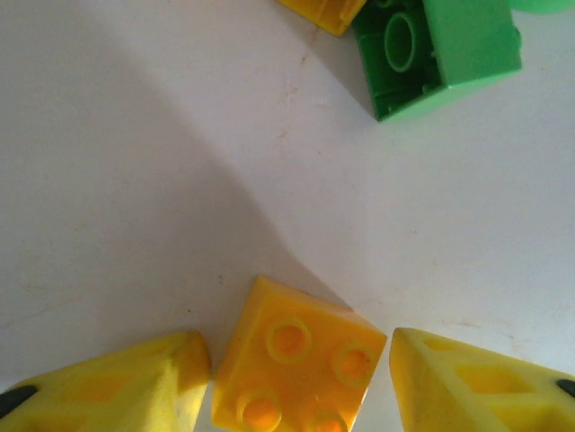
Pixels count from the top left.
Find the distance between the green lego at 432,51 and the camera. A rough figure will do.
The green lego at 432,51 is at a depth of 8 centimetres.

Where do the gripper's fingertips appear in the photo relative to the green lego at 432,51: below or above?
The gripper's fingertips appear below the green lego at 432,51 in the photo.

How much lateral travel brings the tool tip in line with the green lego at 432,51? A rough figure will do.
For the fingers to line up with the green lego at 432,51, the hand should shift 3 centimetres to the right.

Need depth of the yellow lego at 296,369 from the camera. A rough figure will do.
The distance from the camera to the yellow lego at 296,369 is 8 centimetres.

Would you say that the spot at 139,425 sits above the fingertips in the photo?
No.

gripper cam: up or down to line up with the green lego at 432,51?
Pointing the TCP at the green lego at 432,51 means moving it in the image up.

